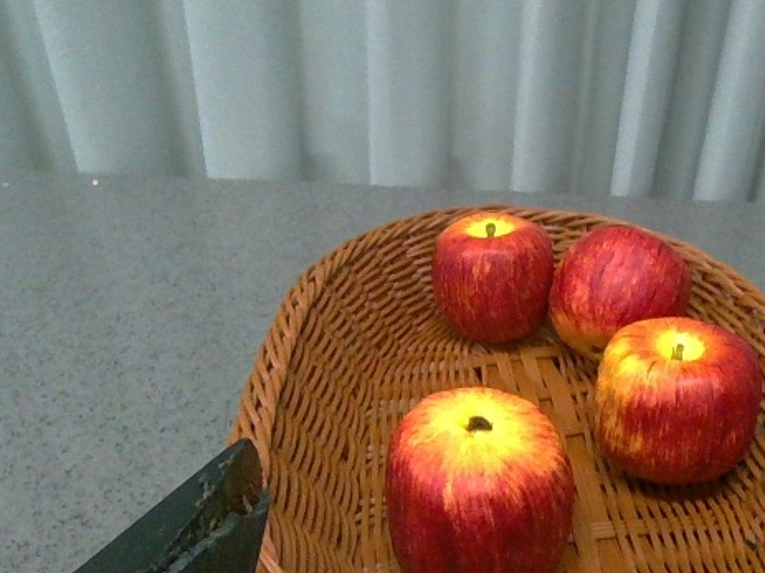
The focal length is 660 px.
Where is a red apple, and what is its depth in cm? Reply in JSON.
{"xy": [479, 481], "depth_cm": 21.0}
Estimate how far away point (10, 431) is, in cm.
32.9
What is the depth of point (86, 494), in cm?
29.4
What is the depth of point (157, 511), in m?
0.079
